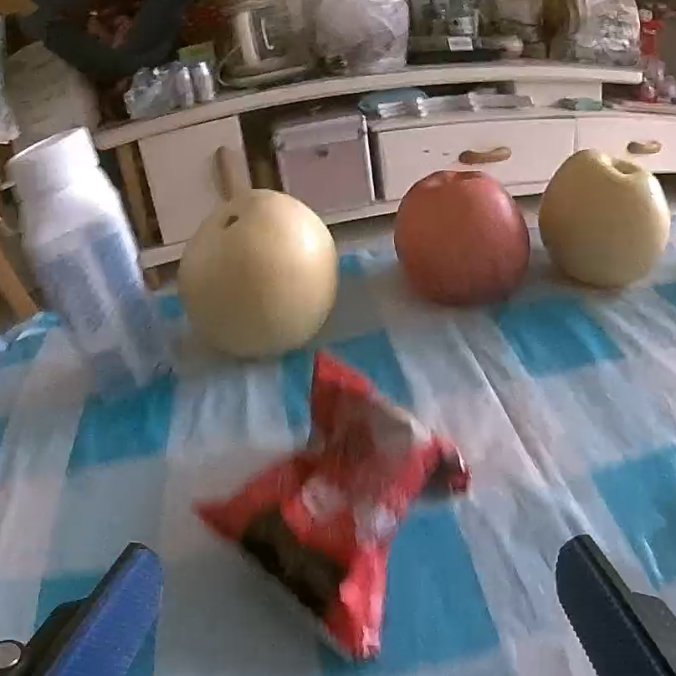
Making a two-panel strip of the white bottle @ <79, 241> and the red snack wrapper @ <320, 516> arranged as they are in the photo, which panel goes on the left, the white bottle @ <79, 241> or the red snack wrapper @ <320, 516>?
the white bottle
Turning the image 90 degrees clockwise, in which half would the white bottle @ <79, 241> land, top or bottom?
top
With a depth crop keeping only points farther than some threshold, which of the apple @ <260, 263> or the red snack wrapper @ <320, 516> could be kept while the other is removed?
the apple
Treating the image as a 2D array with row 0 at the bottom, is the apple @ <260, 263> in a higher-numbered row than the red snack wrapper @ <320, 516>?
yes
